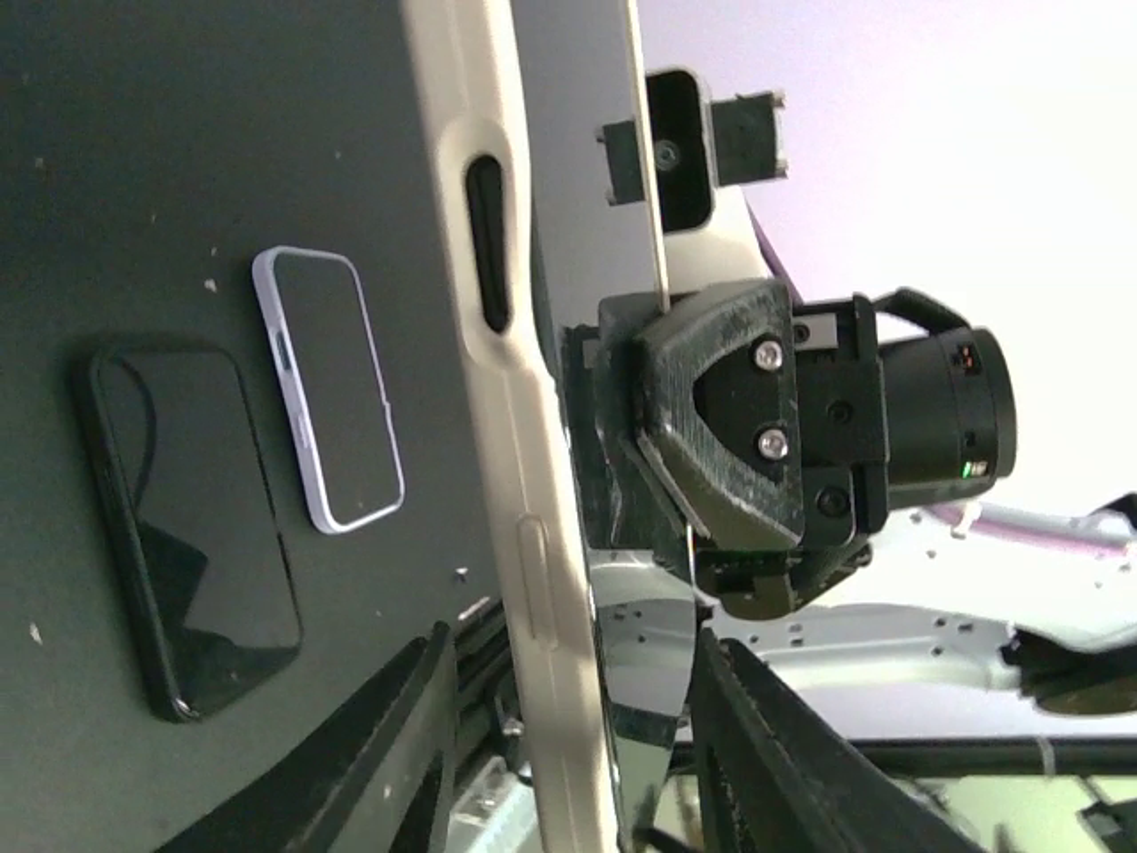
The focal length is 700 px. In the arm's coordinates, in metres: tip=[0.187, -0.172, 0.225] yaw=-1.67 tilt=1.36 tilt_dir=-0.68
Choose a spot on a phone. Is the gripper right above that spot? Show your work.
Phone: pixel (310, 292)
Where the gripper would land: (574, 674)
Error right in the image ≈ 0.119 m (as if seen from straight overhead; perspective puts the point's pixel left of the landing spot)
Error up in the image ≈ 0.227 m
Image right, in the arm's axes = (cos(yaw), sin(yaw)) = (cos(-1.67), sin(-1.67)) = (-0.099, -0.995)
Image up, in the arm's axes = (-sin(yaw), cos(yaw)) = (0.995, -0.099)
Move = error right · image right + error up · image up = 0.119 · (-0.099, -0.995) + 0.227 · (0.995, -0.099) = (0.214, -0.141) m
Goal = tip + move = (0.187, -0.172) + (0.214, -0.141) = (0.401, -0.313) m
Length of the move = √(0.214² + (-0.141)²) = 0.256 m
Lined up (within 0.02 m)? 0.256 ≥ 0.02, so no
